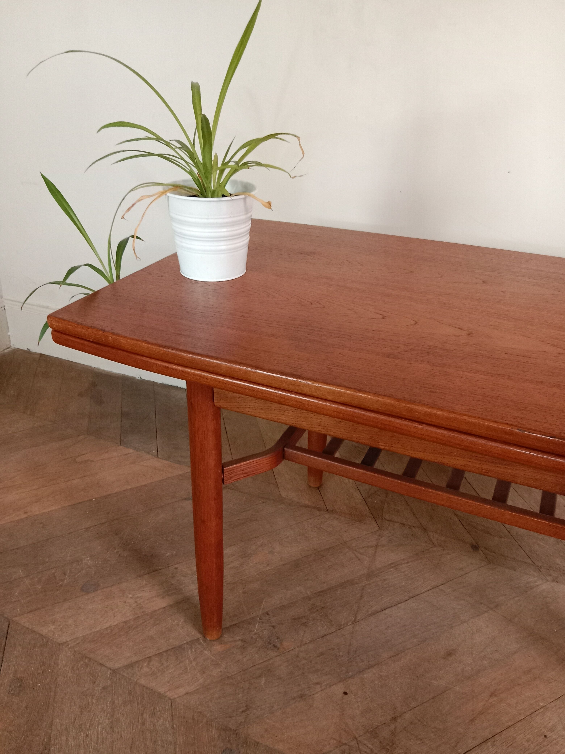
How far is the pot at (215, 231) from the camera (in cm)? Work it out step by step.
Opposite edges: (210, 198), (210, 281)
True span ≈ 12.2 cm
Span in pixels = 281 − 198 = 83 px
Focal length ≈ 590 px
Distance = focal length × true span / span in pixels = 590 × 12.2 / 83 = 86.7 cm
